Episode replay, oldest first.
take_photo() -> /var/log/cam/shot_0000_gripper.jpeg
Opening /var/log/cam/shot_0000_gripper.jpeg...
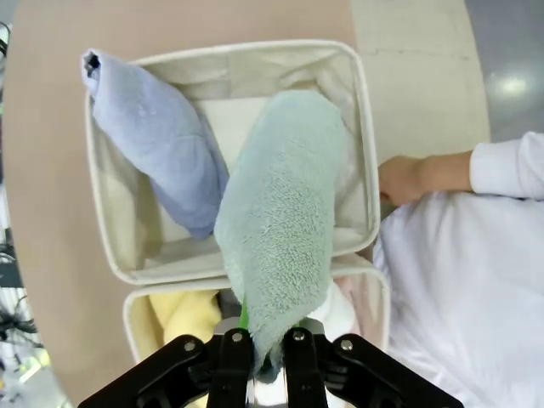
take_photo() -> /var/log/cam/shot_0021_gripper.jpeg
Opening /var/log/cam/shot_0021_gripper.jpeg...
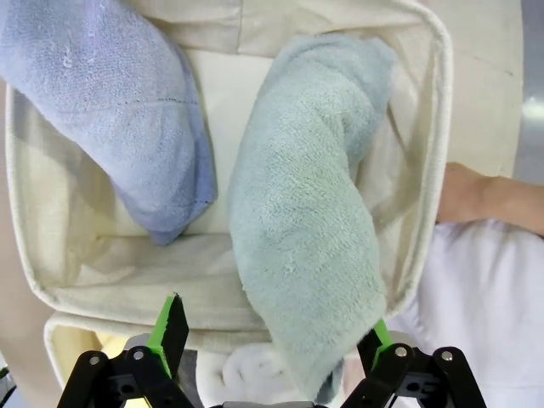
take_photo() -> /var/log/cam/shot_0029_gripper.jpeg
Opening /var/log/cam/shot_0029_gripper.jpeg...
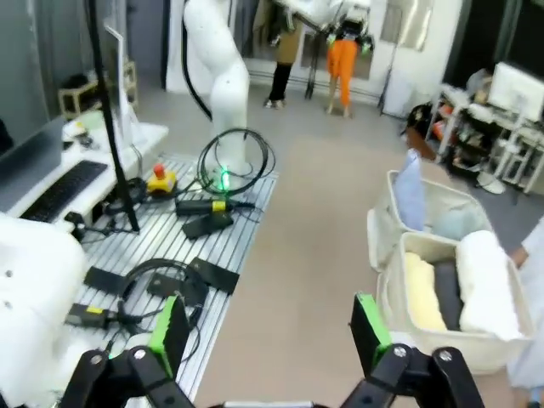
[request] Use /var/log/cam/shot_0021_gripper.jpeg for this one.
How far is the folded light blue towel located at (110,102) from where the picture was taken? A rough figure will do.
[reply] about 147 mm
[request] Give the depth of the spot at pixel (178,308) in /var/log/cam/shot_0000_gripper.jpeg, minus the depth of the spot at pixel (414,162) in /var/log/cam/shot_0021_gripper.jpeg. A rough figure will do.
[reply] 112 mm
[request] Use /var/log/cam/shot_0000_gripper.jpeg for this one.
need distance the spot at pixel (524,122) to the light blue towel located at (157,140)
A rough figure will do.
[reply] about 1971 mm
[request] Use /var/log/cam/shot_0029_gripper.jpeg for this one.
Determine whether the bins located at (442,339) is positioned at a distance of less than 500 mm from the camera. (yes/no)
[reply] yes
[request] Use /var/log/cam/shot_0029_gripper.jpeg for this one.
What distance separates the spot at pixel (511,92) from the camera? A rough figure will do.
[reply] about 2118 mm
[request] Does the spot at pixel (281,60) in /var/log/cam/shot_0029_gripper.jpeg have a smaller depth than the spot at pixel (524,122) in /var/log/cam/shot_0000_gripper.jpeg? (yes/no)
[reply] no
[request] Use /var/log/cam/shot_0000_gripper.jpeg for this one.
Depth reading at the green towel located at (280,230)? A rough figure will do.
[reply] about 124 mm
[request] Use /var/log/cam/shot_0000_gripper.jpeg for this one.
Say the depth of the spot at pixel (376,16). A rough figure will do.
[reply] about 1196 mm
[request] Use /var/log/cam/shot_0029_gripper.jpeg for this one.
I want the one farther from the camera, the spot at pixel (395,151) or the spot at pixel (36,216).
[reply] the spot at pixel (395,151)
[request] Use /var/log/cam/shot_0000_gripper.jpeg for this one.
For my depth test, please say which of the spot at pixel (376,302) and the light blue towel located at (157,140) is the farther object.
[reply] the spot at pixel (376,302)
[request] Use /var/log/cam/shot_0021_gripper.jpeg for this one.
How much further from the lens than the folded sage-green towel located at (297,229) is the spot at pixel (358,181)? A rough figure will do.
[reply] about 153 mm
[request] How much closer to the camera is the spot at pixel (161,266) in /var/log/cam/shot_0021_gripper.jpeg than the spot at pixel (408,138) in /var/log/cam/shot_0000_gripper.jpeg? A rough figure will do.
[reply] 1034 mm
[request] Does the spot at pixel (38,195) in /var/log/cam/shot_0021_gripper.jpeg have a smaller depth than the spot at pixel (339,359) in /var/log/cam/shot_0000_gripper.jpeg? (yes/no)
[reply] no
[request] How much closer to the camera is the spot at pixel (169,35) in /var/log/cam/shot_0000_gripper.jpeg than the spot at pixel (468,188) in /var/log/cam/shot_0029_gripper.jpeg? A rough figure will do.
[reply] 2348 mm
